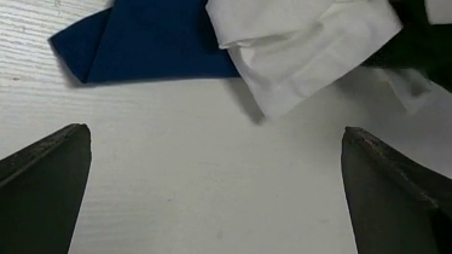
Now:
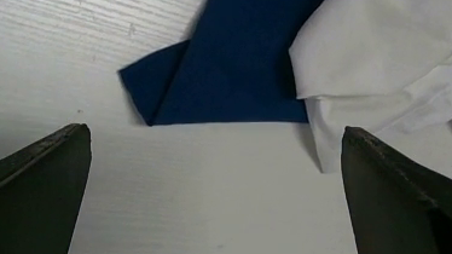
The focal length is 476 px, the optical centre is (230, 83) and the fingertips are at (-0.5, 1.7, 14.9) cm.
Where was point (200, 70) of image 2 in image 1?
[125, 32]
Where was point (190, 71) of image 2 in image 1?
[116, 34]
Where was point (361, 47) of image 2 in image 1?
out of view
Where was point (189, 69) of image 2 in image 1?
[114, 32]
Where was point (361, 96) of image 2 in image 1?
[276, 36]
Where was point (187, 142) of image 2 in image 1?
[123, 99]
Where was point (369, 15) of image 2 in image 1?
out of view
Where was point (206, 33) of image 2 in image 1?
out of view
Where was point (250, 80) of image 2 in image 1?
[174, 38]
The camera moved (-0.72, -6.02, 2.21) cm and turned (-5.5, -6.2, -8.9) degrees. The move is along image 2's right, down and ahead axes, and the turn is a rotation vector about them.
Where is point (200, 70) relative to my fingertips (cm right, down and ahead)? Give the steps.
In image 1: (125, 32)
Lens distortion: small
Corrected for the turn = (125, 32) rotated by (5.5, 6.2, 8.9) degrees = (189, -25)
Disparity in y = -25 - 70 = -95 px
Pixels from centre = -25 - 83 = -108 px
Depth = (focal length * move down - pixels from centre * move ahead) / disparity = (476 * (-6.02) - (-108) * 2.21) / (-95) = (-2865.52 - (-238.68)) / (-95) = -2626.84 / (-95) = 27.7 cm
Right of the camera = (x - centre x) * depth / focal length = (200 - 230) * 27.7 / 476 = -1.7 cm
Down from the camera = (y - centre y) * depth / focal length = (70 - 83) * 27.7 / 476 = -0.8 cm
Offset = (right, down, depth) - fingertips = (-1.7, -0.8, 27.7) - (-0.5, 1.7, 14.9) = (-1.2, -2.5, 12.8) cm
If I closed now, would that point be between the fingertips? no
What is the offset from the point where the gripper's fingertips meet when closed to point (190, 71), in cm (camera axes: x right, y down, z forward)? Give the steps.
In image 1: (116, 34)
Lens distortion: small
Corrected for the turn = (116, 34) rotated by (5.5, 6.2, 8.9) degrees = (180, -24)
Disparity in y = -24 - 71 = -95 px
Pixels from centre = -24 - 83 = -107 px
Depth = (focal length * move down - pixels from centre * move ahead) / disparity = (476 * (-6.02) - (-107) * 2.21) / (-95) = (-2865.52 - (-236.47)) / (-95) = -2629.05 / (-95) = 27.7 cm
Right of the camera = (x - centre x) * depth / focal length = (190 - 230) * 27.7 / 476 = -2.3 cm
Down from the camera = (y - centre y) * depth / focal length = (71 - 83) * 27.7 / 476 = -0.7 cm
Offset = (right, down, depth) - fingertips = (-2.3, -0.7, 27.7) - (-0.5, 1.7, 14.9) = (-1.8, -2.4, 12.8) cm
If I closed now, would that point be between the fingertips? no
